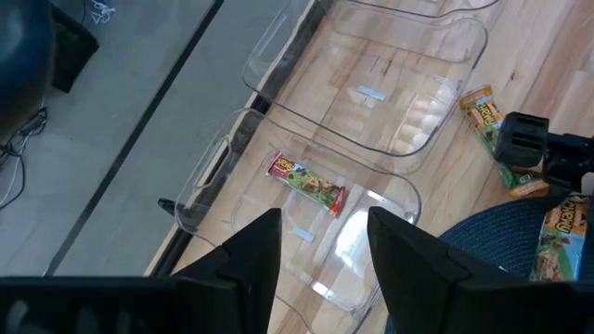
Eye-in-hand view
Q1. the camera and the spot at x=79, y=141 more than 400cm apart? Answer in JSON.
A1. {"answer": false}

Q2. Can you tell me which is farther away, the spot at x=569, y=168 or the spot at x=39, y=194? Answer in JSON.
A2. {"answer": "spot at x=39, y=194"}

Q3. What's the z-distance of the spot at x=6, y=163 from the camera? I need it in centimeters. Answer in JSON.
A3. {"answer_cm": 231.3}

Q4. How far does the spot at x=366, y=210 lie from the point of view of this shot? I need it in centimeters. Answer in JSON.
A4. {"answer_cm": 39.3}

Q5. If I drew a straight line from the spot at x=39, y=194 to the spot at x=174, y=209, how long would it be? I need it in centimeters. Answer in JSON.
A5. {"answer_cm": 227.8}

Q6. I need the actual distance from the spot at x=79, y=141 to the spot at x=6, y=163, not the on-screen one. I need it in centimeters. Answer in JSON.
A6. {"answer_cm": 78.5}

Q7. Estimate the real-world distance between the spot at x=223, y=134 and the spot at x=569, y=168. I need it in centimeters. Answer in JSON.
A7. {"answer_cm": 42.2}

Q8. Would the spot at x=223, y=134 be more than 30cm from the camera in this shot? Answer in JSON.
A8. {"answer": true}

